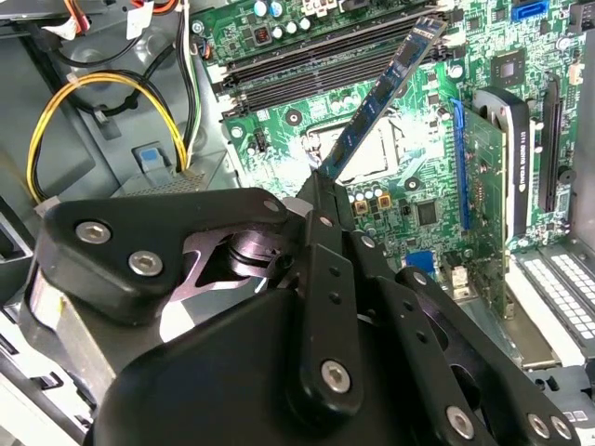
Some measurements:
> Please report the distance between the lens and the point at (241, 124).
26.9 cm.
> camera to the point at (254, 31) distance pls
23.0 cm.
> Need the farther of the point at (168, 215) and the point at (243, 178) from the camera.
The point at (243, 178).
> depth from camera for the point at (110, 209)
8.0 cm.
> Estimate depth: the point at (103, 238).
7.2 cm.
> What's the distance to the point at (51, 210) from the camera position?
7.2 cm.
